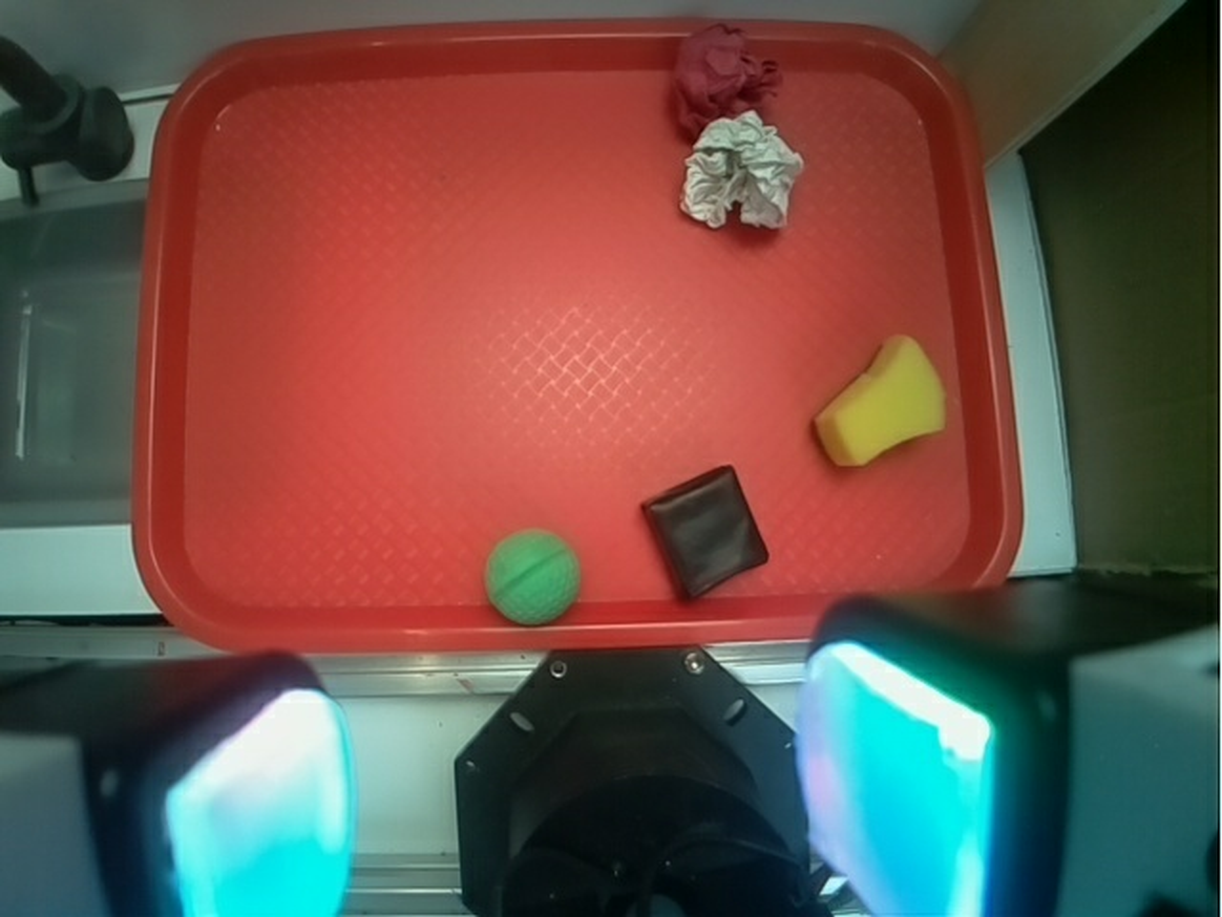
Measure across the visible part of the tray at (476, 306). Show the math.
Real size ≈ 40.0 cm
Edge pixels: (140, 344), (1001, 326)
Size in pixels = √((1001 − 140)² + (344 − 326)²) = 861 px
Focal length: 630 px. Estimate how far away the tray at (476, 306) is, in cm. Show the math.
Distance from the camera = focal length × real size ÷ size in pixels = 630 × 40.0 ÷ 861 = 29.3 cm
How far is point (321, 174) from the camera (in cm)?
29.8
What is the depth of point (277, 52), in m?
0.294
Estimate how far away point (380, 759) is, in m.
0.279
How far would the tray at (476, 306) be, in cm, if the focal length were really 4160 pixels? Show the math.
Distance from the camera = focal length × real size ÷ size in pixels = 4160 × 40.0 ÷ 861 = 193.3 cm
